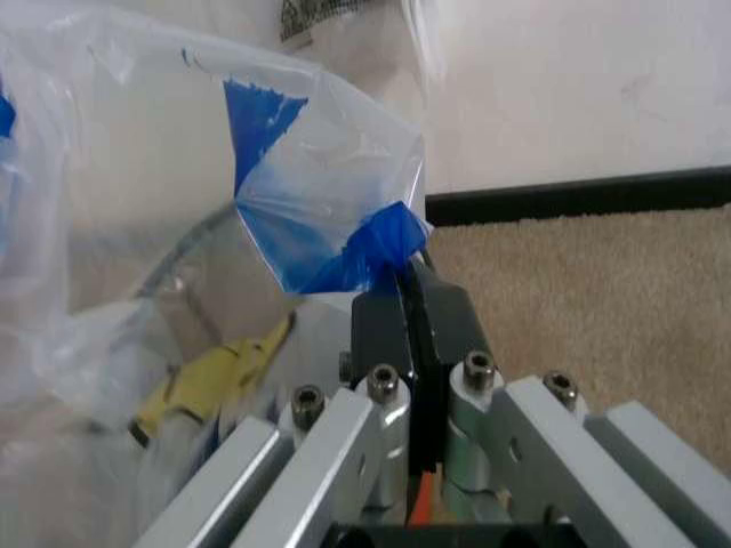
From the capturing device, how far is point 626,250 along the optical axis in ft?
1.70

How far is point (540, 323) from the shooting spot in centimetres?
49.1

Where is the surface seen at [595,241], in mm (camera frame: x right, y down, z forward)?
(343, -38, 534)

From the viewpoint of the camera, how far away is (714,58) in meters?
0.42

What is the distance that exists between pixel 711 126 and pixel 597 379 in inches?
11.34

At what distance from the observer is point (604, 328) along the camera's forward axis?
470mm

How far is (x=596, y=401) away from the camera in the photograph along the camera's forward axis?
42.7cm

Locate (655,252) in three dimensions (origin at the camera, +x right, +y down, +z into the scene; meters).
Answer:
(0.409, -0.024, 0.506)

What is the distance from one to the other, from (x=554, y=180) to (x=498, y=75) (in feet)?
0.52

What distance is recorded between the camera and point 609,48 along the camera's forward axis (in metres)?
0.42

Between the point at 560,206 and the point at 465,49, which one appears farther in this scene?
the point at 560,206

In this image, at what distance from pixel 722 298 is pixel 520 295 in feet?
0.78

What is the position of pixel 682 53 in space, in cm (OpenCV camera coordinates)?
(37.1, -19.3, 42.1)

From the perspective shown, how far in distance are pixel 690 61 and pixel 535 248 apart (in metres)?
0.23

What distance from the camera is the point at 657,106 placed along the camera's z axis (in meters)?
0.46

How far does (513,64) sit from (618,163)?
0.648ft

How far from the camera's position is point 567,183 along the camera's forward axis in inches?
21.03

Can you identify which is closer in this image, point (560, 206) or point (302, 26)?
point (302, 26)

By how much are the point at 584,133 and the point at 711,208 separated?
0.715ft

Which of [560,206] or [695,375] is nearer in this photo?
[695,375]

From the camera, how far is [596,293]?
495 mm
